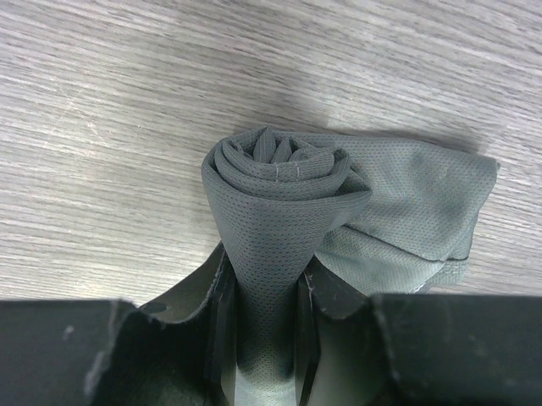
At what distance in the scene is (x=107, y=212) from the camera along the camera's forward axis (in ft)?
0.477

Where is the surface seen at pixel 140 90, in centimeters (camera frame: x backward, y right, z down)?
(-11.9, -4.8, -4.2)

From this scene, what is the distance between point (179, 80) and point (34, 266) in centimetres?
11.7

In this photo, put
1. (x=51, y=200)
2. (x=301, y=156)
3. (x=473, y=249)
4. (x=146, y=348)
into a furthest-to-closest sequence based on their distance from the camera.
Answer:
(x=473, y=249), (x=51, y=200), (x=301, y=156), (x=146, y=348)

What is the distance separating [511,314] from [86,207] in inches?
5.99

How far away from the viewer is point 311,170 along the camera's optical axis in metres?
0.102

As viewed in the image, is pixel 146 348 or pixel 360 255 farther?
pixel 360 255

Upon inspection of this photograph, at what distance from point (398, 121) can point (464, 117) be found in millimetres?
27

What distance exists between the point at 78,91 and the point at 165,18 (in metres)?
0.042

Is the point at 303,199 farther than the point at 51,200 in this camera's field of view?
No

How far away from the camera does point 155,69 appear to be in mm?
116

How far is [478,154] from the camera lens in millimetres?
140

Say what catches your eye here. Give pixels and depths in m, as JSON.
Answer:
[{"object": "tight roll", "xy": [279, 190], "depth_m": 0.095}]

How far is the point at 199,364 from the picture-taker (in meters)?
0.060

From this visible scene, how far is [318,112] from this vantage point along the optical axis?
5.01 inches

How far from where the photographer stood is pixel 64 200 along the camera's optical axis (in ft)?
0.463

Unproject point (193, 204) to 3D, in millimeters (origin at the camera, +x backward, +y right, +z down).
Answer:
(-145, -34, 0)

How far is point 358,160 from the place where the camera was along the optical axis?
13.4 centimetres
